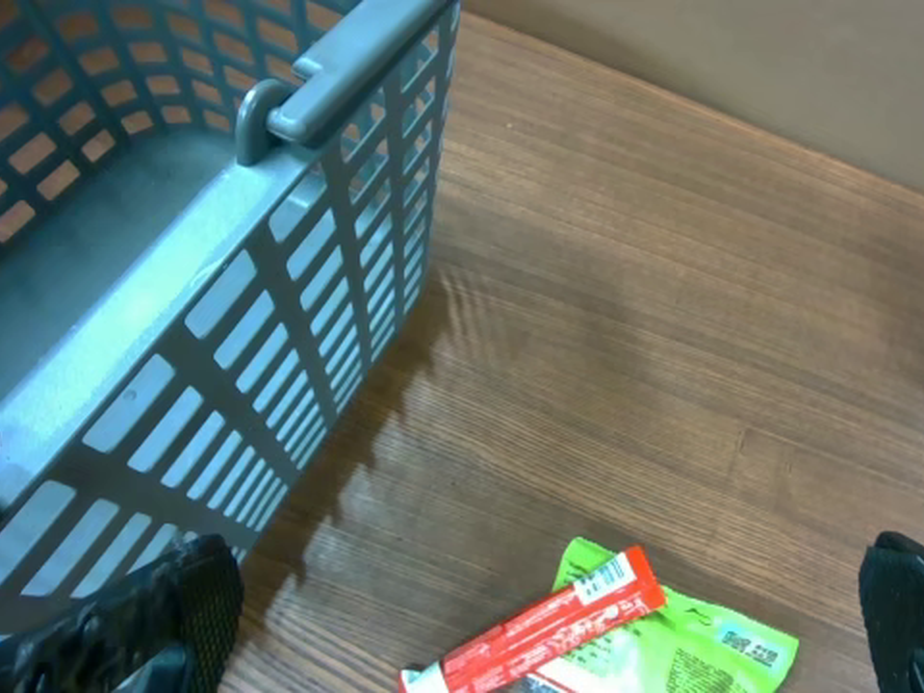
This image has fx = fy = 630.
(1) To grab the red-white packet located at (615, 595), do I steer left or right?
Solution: right
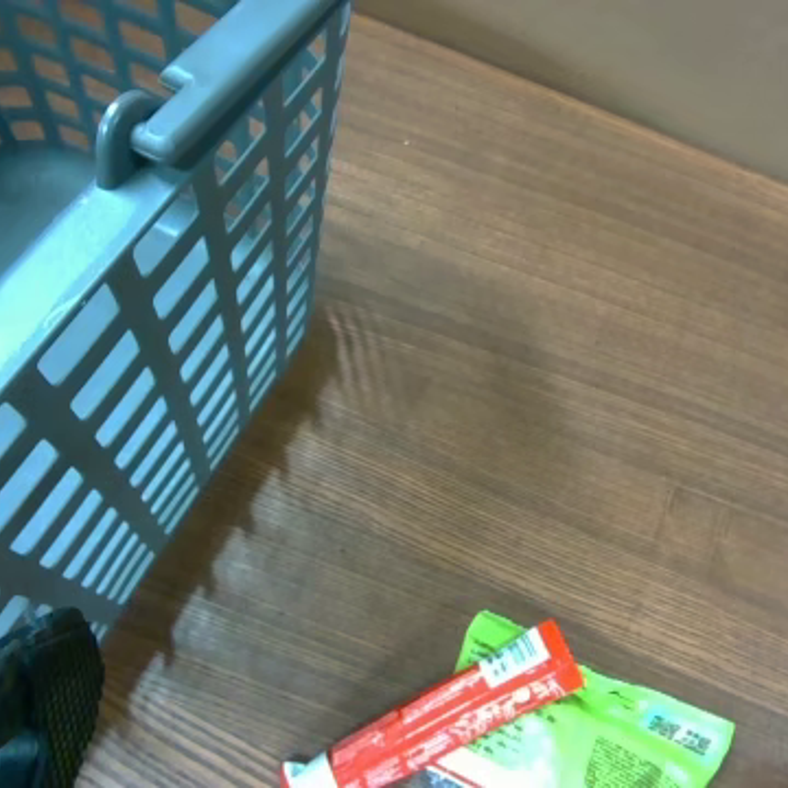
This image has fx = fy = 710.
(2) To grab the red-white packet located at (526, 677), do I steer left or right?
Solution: right
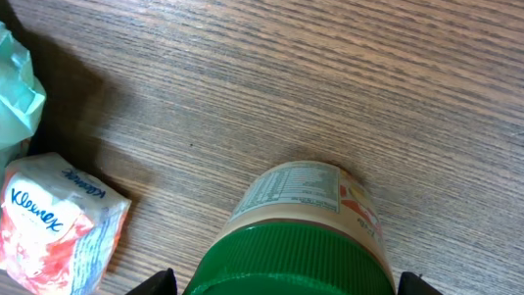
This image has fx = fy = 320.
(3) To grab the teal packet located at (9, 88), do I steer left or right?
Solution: left
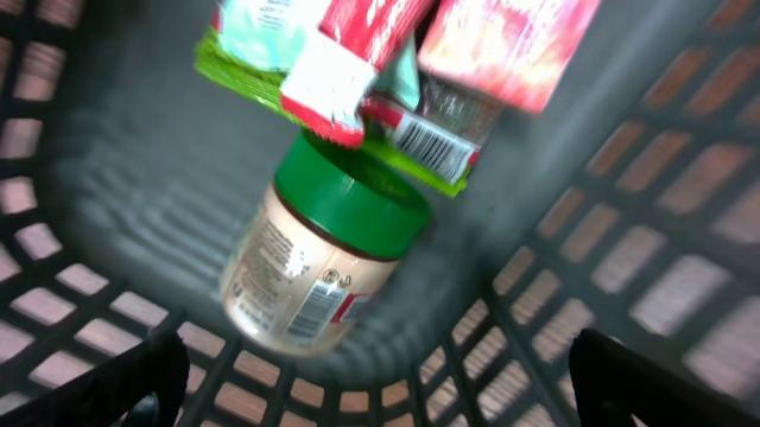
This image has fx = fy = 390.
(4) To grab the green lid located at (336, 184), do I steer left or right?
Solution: left
